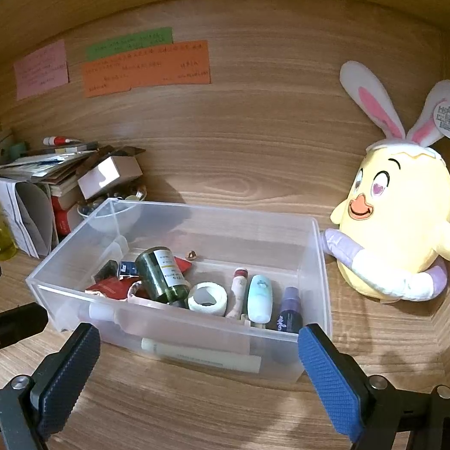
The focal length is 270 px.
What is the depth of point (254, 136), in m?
0.33
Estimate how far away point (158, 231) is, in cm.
33.6
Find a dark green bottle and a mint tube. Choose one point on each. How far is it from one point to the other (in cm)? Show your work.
Dark green bottle: at (161, 274), depth ≈ 24.9 cm
Mint tube: at (259, 298), depth ≈ 25.3 cm
Gap in the image plane ≈ 9.7 cm
Depth gap = 25.3 - 24.9 = 0.4 cm
Distance = sqrt(gap in the image plane^2 + depth gap^2) = sqrt(9.7^2 + 0.4^2) = 9.7 cm
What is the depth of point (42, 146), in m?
0.42
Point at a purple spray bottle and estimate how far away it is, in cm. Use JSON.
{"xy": [288, 311], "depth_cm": 23.7}
